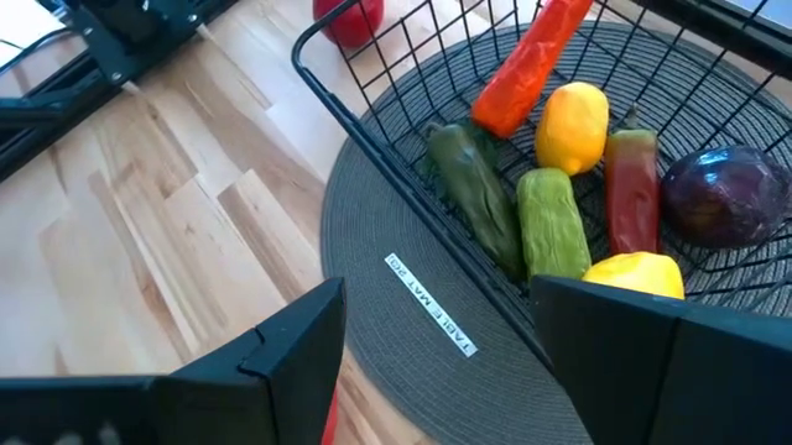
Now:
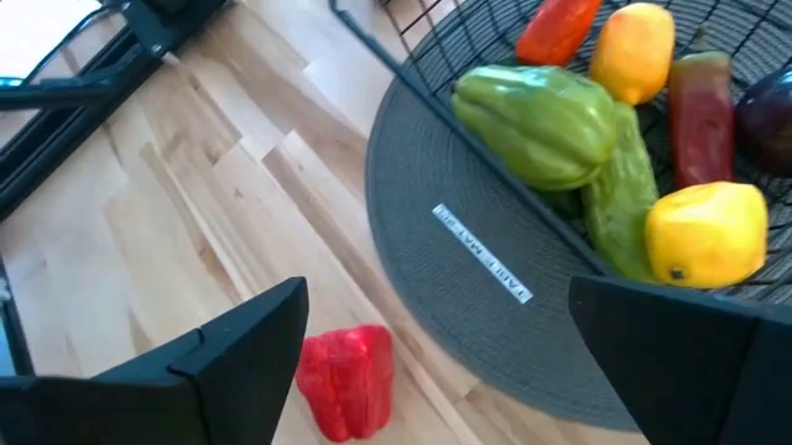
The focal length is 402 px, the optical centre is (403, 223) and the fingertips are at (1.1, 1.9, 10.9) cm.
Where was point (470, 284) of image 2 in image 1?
[418, 336]
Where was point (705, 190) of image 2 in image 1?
[632, 260]
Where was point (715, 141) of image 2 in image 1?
[643, 212]
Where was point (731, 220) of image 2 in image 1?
[653, 289]
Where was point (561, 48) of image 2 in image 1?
[512, 114]
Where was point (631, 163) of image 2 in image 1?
[566, 228]
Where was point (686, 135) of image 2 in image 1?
[618, 204]
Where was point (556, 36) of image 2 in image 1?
[508, 103]
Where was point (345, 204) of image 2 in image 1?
[299, 247]
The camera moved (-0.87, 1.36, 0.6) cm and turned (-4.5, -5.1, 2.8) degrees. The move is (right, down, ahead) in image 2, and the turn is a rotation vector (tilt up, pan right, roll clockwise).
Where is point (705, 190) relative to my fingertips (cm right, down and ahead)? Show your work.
Same point in image 1: (632, 260)
Lens distortion: small
Corrected for the turn = (632, 260) rotated by (4.5, 5.1, -2.8) degrees = (682, 217)
Shift in y = 217 - 190 = 27 px
Pixels from centre = 217 - 223 = -6 px
Depth = (focal length * move down - pixels from centre * move ahead) / shift = (402 * 1.36 - (-6) * 0.6) / 27 = (546.72 - (-3.6)) / 27 = 550.32 / 27 = 20.4 cm
Right of the camera ~ 15.5 cm
Down from the camera ~ -1.7 cm
Offset = (right, down, depth) - fingertips = (15.5, -1.7, 20.4) - (1.1, 1.9, 10.9) = (14.4, -3.6, 9.5) cm
Between the fingers? no
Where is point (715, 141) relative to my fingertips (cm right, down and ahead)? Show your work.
Same point in image 1: (643, 212)
Lens distortion: small
Corrected for the turn = (643, 212) rotated by (4.5, 5.1, -2.8) degrees = (695, 165)
Shift in y = 165 - 141 = 24 px
Pixels from centre = 165 - 223 = -58 px
Depth = (focal length * move down - pixels from centre * move ahead) / shift = (402 * 1.36 - (-58) * 0.6) / 24 = (546.72 - (-34.8)) / 24 = 581.52 / 24 = 24.2 cm
Right of the camera ~ 19.0 cm
Down from the camera ~ -5.0 cm
Offset = (right, down, depth) - fingertips = (19.0, -5.0, 24.2) - (1.1, 1.9, 10.9) = (17.9, -6.9, 13.3) cm
Between the fingers? no
